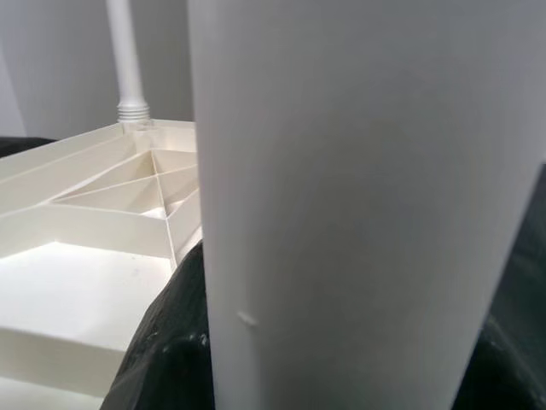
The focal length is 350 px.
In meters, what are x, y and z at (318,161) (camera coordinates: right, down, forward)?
(0.007, -0.006, 0.050)

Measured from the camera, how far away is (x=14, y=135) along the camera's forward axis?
0.721m

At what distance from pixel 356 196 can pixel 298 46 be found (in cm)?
2.2

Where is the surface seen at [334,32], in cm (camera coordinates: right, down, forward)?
(0.8, -2.1, 4.4)

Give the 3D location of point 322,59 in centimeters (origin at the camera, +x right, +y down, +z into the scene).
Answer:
(0.6, -1.8, 4.5)

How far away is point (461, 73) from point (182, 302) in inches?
2.24

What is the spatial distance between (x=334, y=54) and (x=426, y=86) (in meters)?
0.013

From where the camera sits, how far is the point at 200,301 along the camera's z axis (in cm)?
6.2

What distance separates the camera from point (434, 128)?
4.8 cm

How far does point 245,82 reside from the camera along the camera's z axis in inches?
1.94

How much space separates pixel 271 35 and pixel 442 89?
0.078 ft

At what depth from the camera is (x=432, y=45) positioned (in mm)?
44

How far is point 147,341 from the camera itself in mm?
59

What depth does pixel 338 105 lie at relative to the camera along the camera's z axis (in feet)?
0.154

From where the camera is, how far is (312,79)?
46 millimetres

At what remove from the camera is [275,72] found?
47 millimetres
